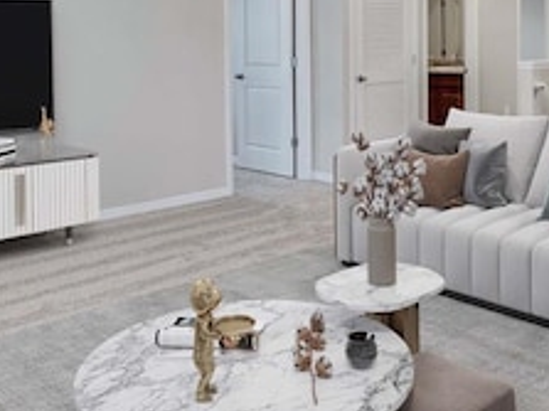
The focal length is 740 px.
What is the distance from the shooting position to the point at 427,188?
3.98 m

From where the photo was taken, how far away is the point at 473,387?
2.16 m

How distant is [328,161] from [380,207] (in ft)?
14.3

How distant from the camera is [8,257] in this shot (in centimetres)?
485

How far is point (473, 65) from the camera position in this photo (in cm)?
771

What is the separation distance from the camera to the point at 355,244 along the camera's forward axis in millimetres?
4284

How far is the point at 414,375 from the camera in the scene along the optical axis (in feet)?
7.27

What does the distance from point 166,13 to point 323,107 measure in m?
1.78

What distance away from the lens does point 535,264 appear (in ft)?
10.9

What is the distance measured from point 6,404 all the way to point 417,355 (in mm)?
1547

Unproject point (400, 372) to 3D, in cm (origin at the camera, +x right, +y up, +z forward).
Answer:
(36, -47, 213)

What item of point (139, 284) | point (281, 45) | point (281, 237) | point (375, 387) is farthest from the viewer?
point (281, 45)

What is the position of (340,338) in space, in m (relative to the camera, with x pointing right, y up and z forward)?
(0.22, -0.41, 2.38)

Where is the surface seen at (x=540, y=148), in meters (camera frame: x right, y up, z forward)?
(1.48, 0.31, 3.97)

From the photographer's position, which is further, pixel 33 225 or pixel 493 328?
pixel 33 225

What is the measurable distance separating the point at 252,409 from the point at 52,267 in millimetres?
2927

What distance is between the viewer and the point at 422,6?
710 cm

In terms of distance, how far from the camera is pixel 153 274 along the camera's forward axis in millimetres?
4344

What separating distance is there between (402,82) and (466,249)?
382 centimetres

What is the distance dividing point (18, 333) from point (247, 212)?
97.0 inches

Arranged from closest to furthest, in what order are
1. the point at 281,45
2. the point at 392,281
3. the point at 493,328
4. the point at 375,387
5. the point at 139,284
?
the point at 375,387 < the point at 392,281 < the point at 493,328 < the point at 139,284 < the point at 281,45

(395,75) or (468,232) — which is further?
(395,75)

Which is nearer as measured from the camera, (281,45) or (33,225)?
(33,225)
